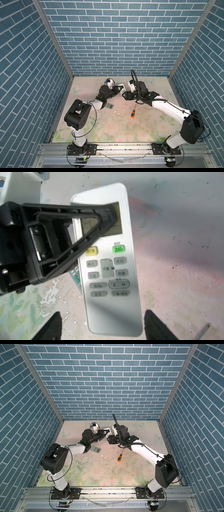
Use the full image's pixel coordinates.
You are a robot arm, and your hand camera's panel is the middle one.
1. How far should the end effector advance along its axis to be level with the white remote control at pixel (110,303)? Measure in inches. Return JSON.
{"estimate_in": 0.5}
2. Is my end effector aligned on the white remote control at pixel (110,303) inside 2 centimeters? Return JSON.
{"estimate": true}
